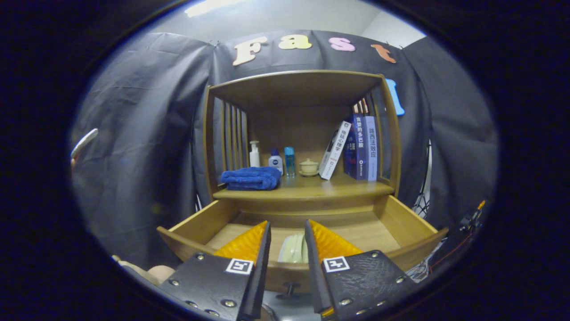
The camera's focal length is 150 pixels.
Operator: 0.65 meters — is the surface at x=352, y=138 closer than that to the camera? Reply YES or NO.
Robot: YES.
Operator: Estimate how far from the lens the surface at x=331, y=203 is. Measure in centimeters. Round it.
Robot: 45 centimeters.
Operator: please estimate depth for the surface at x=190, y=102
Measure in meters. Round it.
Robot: 0.65 meters.
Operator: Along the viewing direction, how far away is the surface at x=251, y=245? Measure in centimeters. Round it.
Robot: 9 centimeters.
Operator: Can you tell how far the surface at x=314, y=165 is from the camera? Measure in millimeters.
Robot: 588 millimeters.
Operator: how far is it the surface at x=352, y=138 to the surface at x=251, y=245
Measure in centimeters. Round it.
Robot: 52 centimeters.
